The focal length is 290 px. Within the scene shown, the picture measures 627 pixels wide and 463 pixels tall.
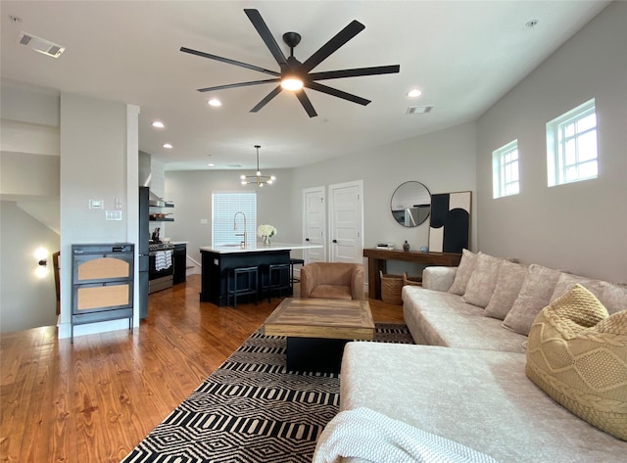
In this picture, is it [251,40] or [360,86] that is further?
[360,86]

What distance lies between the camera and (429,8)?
197 centimetres

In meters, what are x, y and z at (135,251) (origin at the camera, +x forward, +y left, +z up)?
(3.53, 2.19, -0.24)

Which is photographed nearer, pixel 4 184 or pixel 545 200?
pixel 545 200

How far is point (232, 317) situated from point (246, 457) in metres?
2.53

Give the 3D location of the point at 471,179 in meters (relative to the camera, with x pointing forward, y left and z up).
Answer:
(4.23, -2.34, 0.77)

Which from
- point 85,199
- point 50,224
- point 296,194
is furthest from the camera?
point 296,194

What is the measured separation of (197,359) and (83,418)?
0.91 metres

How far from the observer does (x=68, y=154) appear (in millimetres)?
3273

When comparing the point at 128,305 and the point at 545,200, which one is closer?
the point at 545,200

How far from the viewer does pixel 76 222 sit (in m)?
3.31

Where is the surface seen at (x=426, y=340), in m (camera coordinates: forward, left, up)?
(2.32, -0.92, -0.88)

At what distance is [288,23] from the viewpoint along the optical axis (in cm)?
210

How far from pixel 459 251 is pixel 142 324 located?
4.50 m

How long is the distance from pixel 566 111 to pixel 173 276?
677 cm

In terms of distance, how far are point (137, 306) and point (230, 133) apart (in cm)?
287

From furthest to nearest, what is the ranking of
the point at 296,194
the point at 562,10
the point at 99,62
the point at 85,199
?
the point at 296,194 → the point at 85,199 → the point at 99,62 → the point at 562,10

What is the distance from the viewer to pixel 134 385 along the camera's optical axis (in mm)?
2227

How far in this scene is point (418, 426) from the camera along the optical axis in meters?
1.01

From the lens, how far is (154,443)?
1606 millimetres

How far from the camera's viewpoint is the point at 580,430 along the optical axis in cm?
101

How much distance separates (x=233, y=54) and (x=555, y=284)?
3109 mm

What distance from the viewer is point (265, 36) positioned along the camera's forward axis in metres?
1.77
